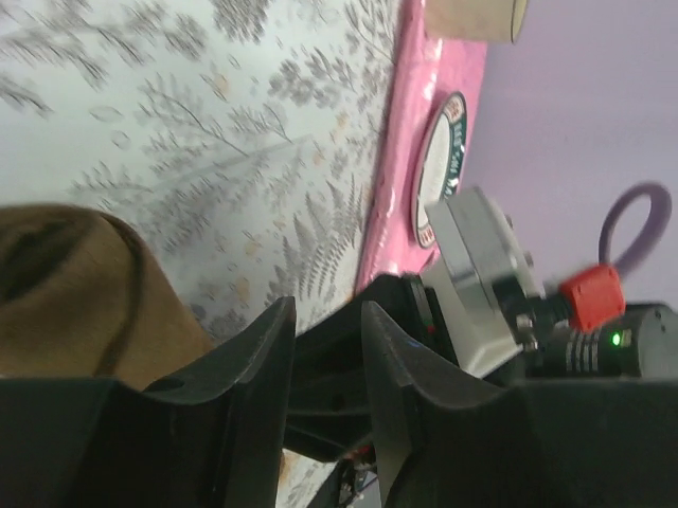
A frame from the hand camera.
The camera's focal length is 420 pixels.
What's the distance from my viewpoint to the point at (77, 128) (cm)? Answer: 14.9 centimetres
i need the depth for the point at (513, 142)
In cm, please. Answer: 68.5 centimetres
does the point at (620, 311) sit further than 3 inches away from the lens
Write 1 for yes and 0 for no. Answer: 1
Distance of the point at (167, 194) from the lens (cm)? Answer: 19.2 centimetres
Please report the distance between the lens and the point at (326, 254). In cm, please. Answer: 35.4 centimetres
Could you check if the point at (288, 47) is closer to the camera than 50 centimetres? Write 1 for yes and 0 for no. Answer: 1
